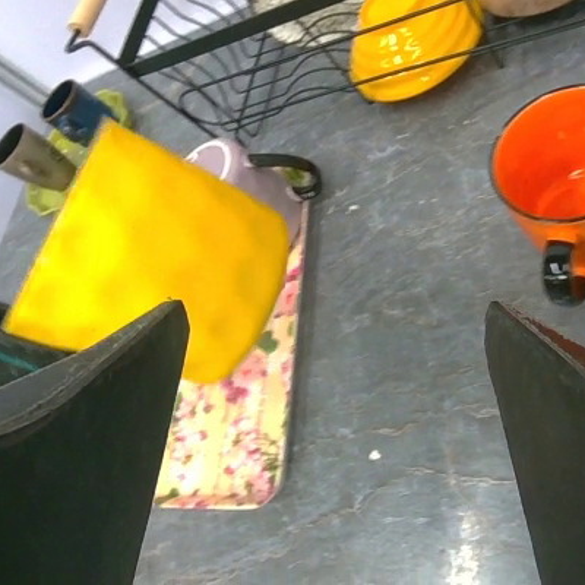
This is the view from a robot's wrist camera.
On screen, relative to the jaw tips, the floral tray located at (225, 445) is lower.
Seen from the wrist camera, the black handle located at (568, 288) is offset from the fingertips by 12.0 centimeters to the right.
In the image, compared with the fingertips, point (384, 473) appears lower.
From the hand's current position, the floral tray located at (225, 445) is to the left.
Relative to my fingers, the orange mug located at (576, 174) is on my right.
